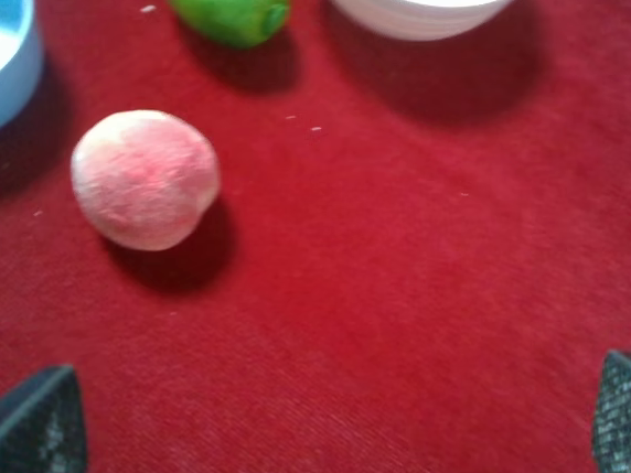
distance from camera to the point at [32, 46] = 0.345 m.
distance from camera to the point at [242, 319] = 0.353 m.
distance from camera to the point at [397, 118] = 0.408 m.
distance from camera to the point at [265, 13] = 0.369 m.
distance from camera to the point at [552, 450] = 0.353 m.
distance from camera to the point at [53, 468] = 0.107 m.
